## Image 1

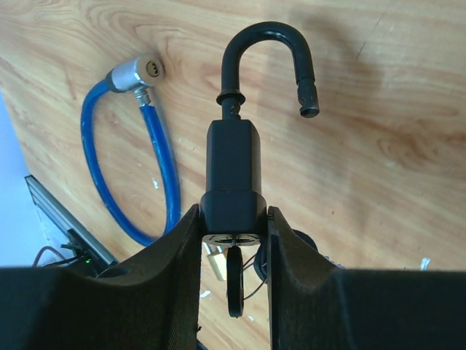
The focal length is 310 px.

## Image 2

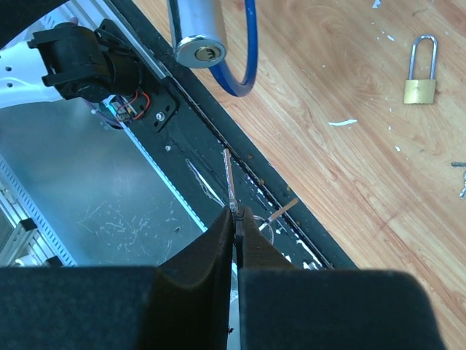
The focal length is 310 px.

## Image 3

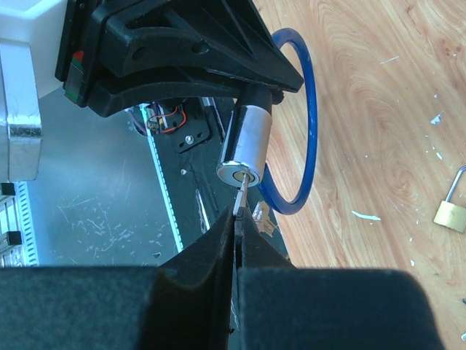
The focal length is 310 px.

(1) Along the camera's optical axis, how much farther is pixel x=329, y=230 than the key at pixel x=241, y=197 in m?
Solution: 0.235 m
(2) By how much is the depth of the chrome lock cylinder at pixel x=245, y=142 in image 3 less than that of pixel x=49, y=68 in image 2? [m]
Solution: 0.226 m
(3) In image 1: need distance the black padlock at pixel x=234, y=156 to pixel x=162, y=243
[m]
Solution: 0.045 m
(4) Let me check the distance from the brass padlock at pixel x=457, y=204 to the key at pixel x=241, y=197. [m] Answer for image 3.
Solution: 0.298 m
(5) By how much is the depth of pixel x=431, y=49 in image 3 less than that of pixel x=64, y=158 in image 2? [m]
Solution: 0.295 m
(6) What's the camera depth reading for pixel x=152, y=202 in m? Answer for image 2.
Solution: 0.559 m
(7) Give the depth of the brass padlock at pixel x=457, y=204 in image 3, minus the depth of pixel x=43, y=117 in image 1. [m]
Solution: -0.168 m
